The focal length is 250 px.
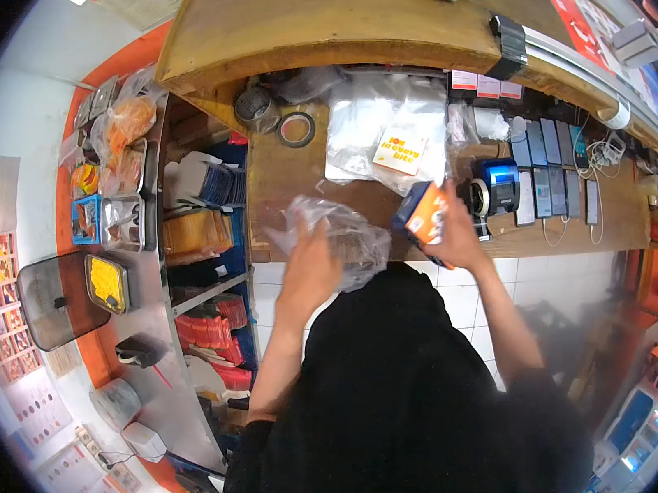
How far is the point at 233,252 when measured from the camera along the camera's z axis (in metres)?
1.466

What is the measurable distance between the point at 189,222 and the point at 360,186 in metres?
0.939

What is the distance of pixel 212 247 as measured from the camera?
121.3cm

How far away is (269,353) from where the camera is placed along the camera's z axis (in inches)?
13.50

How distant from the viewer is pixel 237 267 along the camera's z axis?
4.931 feet

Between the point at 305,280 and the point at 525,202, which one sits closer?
the point at 305,280

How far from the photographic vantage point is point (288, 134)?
642 millimetres

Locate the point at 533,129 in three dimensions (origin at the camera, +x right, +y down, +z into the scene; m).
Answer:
(0.655, -0.377, 0.552)

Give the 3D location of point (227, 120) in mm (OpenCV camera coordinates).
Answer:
(-251, -301, 526)

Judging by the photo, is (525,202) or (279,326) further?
(525,202)

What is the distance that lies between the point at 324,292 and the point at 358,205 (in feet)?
1.259

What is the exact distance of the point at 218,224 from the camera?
130.5 centimetres

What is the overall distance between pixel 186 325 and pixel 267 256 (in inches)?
34.52

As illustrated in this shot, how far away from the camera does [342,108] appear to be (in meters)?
0.584

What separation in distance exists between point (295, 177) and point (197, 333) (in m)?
1.041

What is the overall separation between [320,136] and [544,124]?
75.5cm

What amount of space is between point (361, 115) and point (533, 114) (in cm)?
60.0

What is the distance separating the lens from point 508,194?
0.539 metres

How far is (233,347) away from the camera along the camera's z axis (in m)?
1.464

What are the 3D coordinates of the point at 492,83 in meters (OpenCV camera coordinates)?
(0.436, -0.442, 0.472)
